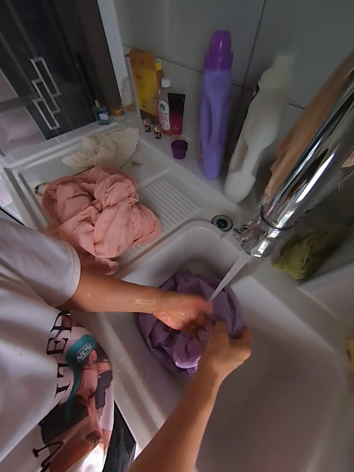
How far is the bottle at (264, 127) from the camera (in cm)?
37.9
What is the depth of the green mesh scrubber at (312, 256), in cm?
39.5
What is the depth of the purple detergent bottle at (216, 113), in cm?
45.1
